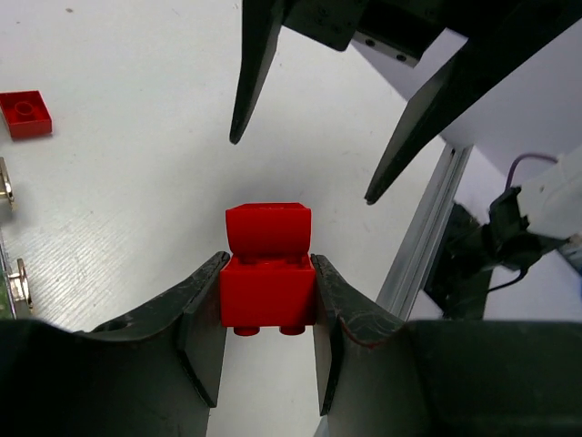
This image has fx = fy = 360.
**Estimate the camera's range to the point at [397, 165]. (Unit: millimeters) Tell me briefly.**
In this image, the depth of the point at [397, 165] is roughly 185 mm.

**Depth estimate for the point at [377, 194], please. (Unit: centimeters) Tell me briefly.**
The point at [377, 194] is at a depth of 19.8 cm.

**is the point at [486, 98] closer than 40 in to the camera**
Yes

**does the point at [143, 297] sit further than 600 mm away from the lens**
No

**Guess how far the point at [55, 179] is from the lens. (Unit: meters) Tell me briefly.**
The range from the camera to the point at [55, 179] is 0.313 m.

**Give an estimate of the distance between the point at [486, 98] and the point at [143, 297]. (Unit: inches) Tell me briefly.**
The distance separating the point at [486, 98] and the point at [143, 297] is roughly 26.1 in.

